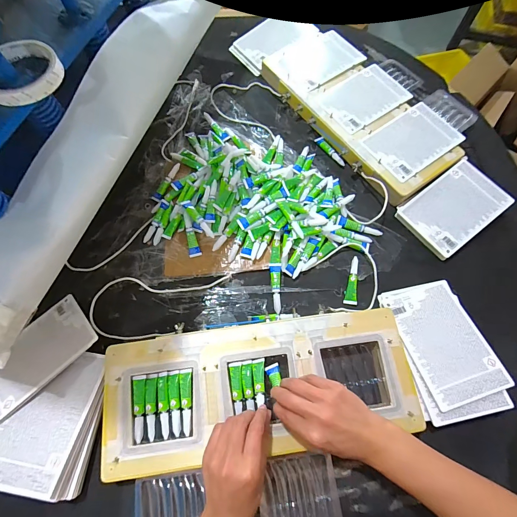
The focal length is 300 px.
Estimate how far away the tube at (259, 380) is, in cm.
41.0
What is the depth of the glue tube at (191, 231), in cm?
52.0
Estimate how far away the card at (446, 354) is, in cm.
45.0
